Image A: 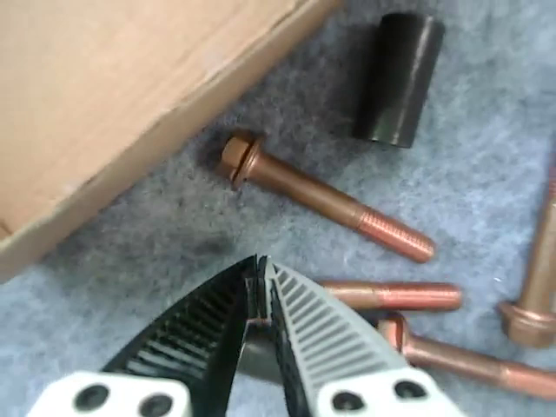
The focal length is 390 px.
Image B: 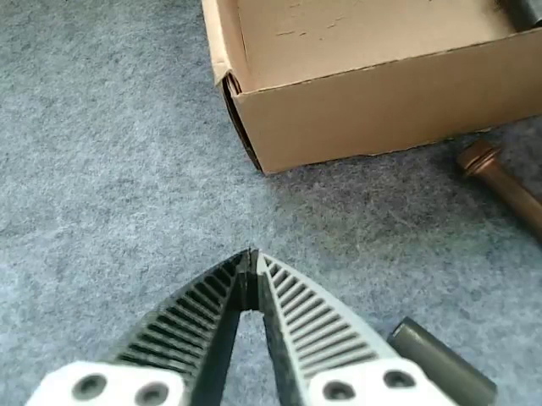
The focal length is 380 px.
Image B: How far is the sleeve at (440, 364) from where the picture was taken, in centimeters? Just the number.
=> 11.9
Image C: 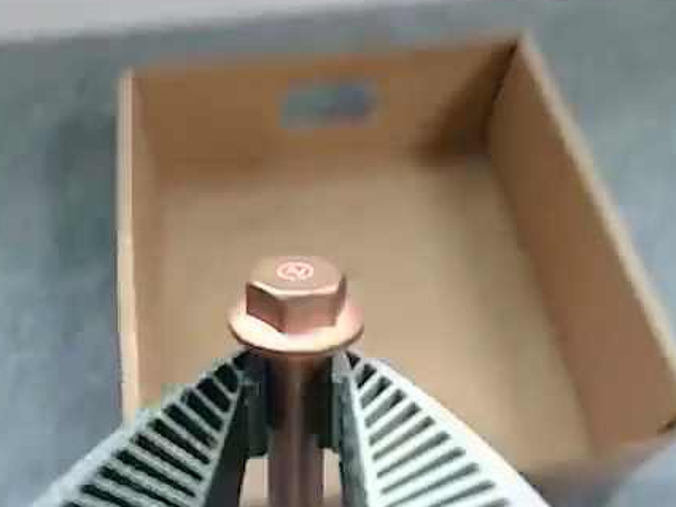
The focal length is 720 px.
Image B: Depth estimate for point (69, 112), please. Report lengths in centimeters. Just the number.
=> 20.4
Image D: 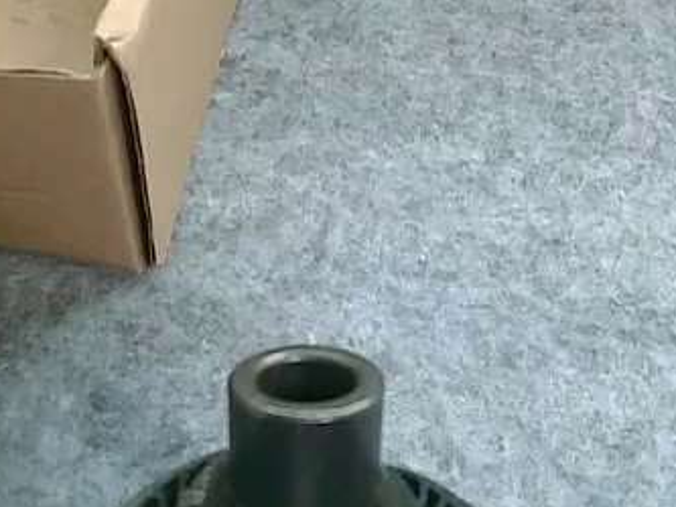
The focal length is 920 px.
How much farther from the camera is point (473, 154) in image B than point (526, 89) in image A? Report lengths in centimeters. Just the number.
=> 3.7
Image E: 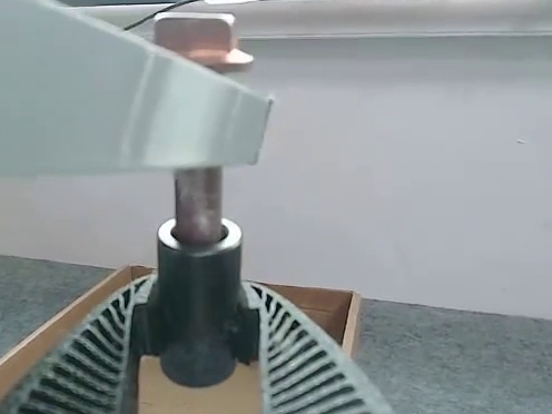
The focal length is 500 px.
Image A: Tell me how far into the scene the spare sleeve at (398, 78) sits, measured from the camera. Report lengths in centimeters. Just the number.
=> 9.9
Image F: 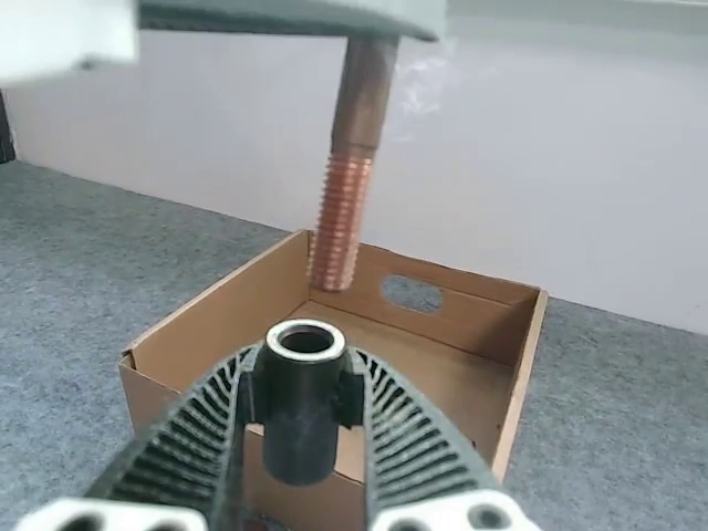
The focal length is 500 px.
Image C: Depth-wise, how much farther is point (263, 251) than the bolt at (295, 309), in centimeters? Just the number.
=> 21.9
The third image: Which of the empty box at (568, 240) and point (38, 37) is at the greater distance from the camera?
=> point (38, 37)
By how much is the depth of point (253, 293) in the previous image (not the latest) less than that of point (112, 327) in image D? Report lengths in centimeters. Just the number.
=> 7.4
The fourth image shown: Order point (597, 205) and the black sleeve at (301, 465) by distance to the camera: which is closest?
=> black sleeve at (301, 465)
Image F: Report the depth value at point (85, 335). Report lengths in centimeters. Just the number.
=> 36.5
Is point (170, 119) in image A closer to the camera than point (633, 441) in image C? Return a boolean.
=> true
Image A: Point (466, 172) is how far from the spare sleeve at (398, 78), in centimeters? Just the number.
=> 3.8
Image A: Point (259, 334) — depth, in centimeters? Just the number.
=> 12.2
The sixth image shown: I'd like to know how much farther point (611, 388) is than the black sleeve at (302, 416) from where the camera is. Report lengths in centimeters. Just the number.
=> 24.6
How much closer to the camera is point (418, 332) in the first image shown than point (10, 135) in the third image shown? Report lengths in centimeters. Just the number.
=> 22.1
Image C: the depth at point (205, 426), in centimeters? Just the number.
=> 10.2
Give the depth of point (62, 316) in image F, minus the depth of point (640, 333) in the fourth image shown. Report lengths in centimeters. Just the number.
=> 18.0
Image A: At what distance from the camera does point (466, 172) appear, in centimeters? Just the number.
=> 11.7
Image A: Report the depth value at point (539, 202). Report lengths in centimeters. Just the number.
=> 11.8
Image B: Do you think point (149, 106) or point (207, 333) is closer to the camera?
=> point (207, 333)
